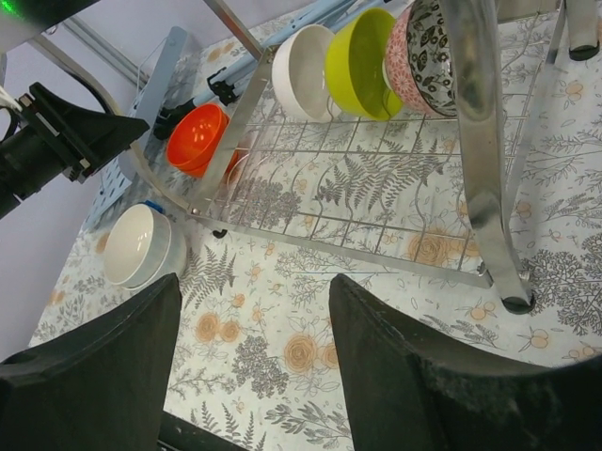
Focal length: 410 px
Distance from the end of the fingers to the yellow-green bowl @ [364, 98], please. Measure in m.
Answer: 0.319 m
How far does the white bowl @ [297, 66] sit to either side of the jaws? Measure in m.
Answer: right: 0.049 m
Must the jaws be moved left so they line up with the patterned bowl @ [427, 39]?
Answer: no
